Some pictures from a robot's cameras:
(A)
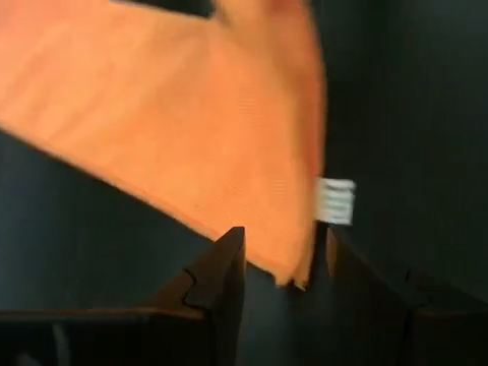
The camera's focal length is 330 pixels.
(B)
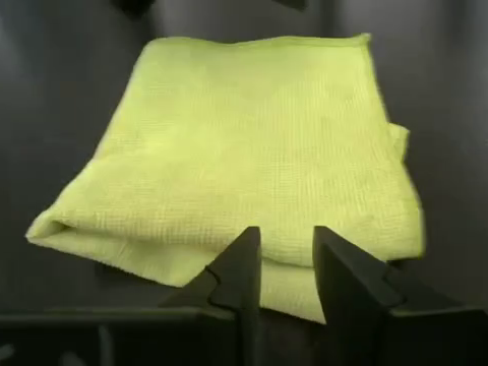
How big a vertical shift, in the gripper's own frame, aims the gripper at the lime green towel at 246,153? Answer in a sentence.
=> The gripper-frame vertical offset from the gripper line to the lime green towel at 246,153 comes out to 0.3 inches up.
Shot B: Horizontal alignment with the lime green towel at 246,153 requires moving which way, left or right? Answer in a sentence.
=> To grasp the lime green towel at 246,153, the jaws have to slide left.
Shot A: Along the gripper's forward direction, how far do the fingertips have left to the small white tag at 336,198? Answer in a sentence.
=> In the gripper's forward direction, the gap from the tips to the small white tag at 336,198 measures 3.1 inches.
